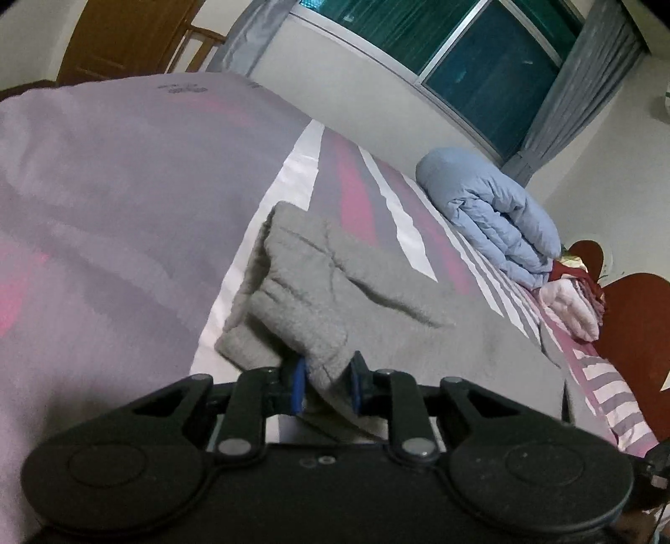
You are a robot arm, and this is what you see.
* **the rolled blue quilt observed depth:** 88 cm
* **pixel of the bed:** x=126, y=188
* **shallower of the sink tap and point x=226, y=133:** Not in frame
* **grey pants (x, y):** x=318, y=289
